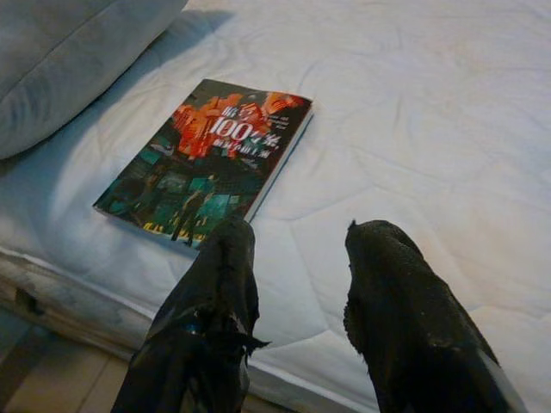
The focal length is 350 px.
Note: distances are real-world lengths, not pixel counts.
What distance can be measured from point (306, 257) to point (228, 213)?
0.263ft

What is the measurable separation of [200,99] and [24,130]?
181 mm

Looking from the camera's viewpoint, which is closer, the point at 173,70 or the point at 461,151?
the point at 461,151

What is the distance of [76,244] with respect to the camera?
337mm

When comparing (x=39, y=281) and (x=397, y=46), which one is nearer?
(x=39, y=281)

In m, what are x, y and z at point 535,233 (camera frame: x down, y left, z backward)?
(0.025, -0.213, -0.277)

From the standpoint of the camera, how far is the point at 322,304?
0.894 feet

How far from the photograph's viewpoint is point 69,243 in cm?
34.0

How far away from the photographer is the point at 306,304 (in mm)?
275

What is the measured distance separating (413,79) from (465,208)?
190 millimetres

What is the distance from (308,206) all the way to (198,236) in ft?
0.337

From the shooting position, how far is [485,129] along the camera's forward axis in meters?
0.349

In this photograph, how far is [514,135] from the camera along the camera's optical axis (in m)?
0.339

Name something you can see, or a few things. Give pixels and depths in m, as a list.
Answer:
- book (207,155): 0.351 m

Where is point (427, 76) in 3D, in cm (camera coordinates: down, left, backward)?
(-15.3, -18.4, -41.1)

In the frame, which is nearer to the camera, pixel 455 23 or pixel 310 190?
pixel 310 190

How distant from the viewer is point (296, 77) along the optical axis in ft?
1.418

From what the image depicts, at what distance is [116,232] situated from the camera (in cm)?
32.9
